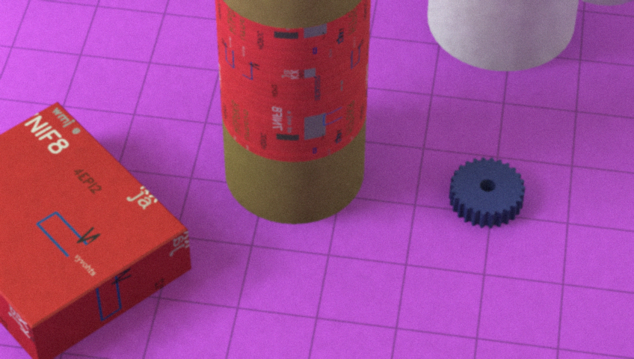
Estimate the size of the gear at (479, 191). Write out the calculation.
Actual size ≈ 3.1 cm
Edges: (450, 187), (523, 198)
Size in pixels = sqrt((523 - 450)^2 + (198 - 187)^2) = 74 px
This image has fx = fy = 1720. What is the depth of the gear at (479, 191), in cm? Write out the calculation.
Depth = focal length * actual size / size in pixels = 1720 * 3.1 / 74 = 72.1 cm
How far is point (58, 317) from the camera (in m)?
0.66
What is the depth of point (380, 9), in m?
0.80
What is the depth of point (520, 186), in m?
0.72
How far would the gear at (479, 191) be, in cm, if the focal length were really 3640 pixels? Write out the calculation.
Depth = focal length * actual size / size in pixels = 3640 * 3.1 / 74 = 152.5 cm
